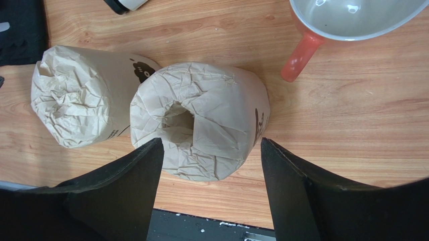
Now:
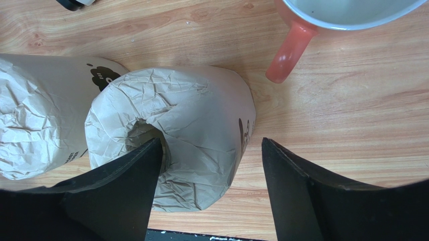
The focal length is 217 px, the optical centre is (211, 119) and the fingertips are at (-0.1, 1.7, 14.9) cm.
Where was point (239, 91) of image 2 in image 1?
[258, 88]
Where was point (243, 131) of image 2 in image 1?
[258, 120]
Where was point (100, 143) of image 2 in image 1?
[141, 120]
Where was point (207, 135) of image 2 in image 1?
[230, 117]
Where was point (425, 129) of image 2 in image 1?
[424, 134]
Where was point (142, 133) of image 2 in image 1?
[174, 115]
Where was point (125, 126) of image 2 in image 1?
[164, 107]
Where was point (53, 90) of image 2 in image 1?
[106, 76]
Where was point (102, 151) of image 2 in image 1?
[142, 127]
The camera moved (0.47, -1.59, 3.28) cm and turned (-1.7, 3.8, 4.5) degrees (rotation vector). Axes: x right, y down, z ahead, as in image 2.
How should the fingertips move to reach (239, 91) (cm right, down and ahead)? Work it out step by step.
Match in image 1: (258, 88)
Lens distortion: small
Without the rotation = (258, 88) rotated by (1.7, -3.8, -4.5) degrees = (241, 79)
Shift in y = 79 - 91 = -12 px
Pixels from centre = 79 - 119 = -40 px
Depth = (focal length · move down - pixels from centre · move ahead) / shift = (217 · (-1.59) - (-40) · 3.28) / (-12) = (-345.03 - (-131.2)) / (-12) = -213.83 / (-12) = 17.8 cm
Right of the camera = (x - centre x) · depth / focal length = (239 - 211) · 17.8 / 217 = 2.3 cm
Down from the camera = (y - centre y) · depth / focal length = (91 - 119) · 17.8 / 217 = -2.3 cm
Offset = (right, down, depth) - fingertips = (2.3, -2.3, 17.8) - (-0.1, 1.7, 14.9) = (2.4, -4.0, 2.9) cm
Would closing now pinch that exact spot? no
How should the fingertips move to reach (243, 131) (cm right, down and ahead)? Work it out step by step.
Match in image 1: (258, 120)
Lens distortion: small
Without the rotation = (258, 120) rotated by (1.7, -3.8, -4.5) degrees = (243, 111)
Shift in y = 111 - 131 = -20 px
Pixels from centre = 111 - 119 = -8 px
Depth = (focal length · move down - pixels from centre · move ahead) / shift = (217 · (-1.59) - (-8) · 3.28) / (-20) = (-345.03 - (-26.24)) / (-20) = -318.79 / (-20) = 15.9 cm
Right of the camera = (x - centre x) · depth / focal length = (243 - 211) · 15.9 / 217 = 2.3 cm
Down from the camera = (y - centre y) · depth / focal length = (131 - 119) · 15.9 / 217 = 0.9 cm
Offset = (right, down, depth) - fingertips = (2.3, 0.9, 15.9) - (-0.1, 1.7, 14.9) = (2.4, -0.8, 1.0) cm
Would closing now pinch that exact spot? maybe
